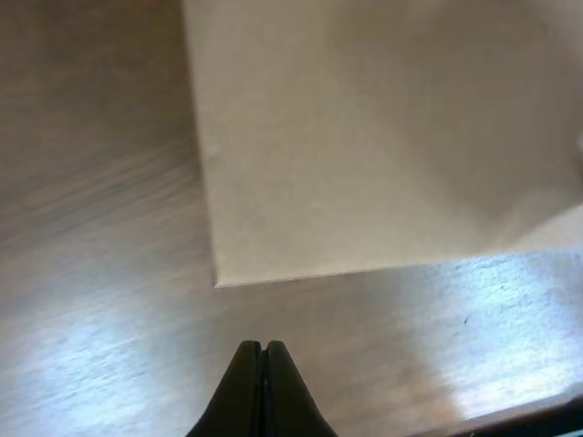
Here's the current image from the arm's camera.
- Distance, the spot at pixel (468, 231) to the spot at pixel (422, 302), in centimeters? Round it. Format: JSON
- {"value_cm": 16}
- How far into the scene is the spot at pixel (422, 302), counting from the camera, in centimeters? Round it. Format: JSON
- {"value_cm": 32}
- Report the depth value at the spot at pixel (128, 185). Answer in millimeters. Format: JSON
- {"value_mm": 255}
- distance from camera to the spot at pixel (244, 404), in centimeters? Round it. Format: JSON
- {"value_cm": 6}
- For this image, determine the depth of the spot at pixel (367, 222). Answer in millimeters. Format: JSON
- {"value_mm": 168}
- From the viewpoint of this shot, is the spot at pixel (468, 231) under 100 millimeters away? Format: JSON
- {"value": false}
